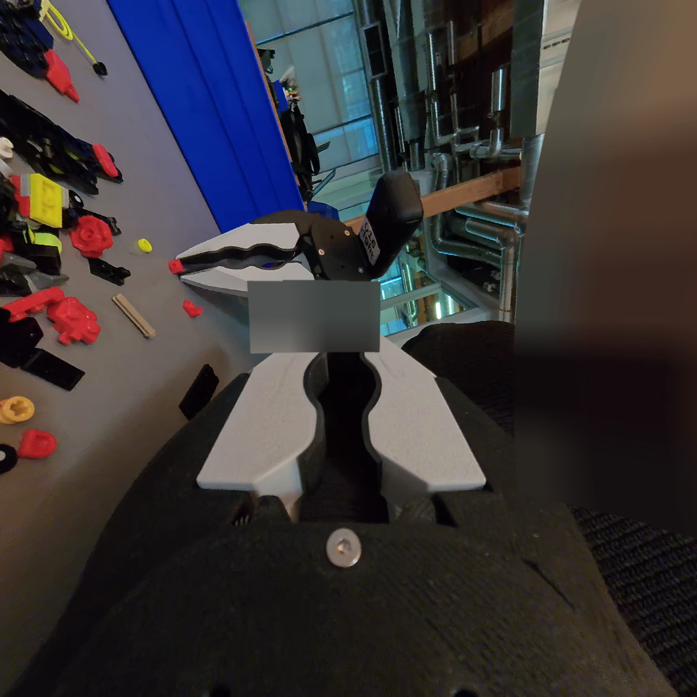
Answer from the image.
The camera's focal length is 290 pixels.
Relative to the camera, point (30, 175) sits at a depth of 0.104 metres.
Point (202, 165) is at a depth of 0.303 metres.
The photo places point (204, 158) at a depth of 0.300 metres.
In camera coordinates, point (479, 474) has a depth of 0.066 metres.
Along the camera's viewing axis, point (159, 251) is 0.196 metres out.
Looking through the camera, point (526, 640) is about 0.041 metres away.
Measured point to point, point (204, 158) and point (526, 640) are 0.391 metres apart.
